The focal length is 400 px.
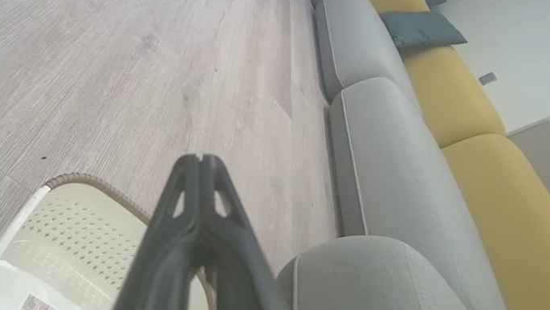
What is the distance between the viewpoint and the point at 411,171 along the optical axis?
58.56 inches

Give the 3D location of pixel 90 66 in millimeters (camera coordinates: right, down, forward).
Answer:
(-376, -180, 739)

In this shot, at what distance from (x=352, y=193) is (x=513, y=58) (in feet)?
6.930

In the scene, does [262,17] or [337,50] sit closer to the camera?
[262,17]

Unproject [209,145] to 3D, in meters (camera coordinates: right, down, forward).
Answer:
(-0.172, -0.024, 1.011)

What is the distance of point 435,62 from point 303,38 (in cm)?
95.3

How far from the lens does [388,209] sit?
1.427 m

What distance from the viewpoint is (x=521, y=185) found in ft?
6.327

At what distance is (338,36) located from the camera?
2.424 metres

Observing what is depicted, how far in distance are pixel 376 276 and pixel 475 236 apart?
0.982 m

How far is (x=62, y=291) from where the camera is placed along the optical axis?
1.697ft

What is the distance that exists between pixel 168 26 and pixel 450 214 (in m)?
1.078

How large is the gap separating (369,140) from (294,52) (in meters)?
0.683

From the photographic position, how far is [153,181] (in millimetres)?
771

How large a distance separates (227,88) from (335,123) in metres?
0.835

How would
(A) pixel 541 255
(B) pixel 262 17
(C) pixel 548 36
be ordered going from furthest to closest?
1. (C) pixel 548 36
2. (B) pixel 262 17
3. (A) pixel 541 255

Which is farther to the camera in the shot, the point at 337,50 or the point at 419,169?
the point at 337,50

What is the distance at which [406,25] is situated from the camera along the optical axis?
2.925m

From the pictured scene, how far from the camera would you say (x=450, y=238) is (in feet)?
4.179

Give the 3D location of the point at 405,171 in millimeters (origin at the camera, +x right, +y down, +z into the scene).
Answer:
(456, 54, 1494)

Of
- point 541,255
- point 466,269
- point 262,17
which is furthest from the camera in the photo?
point 262,17

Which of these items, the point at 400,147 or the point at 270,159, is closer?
the point at 270,159

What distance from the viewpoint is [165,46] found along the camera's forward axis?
101.4 centimetres
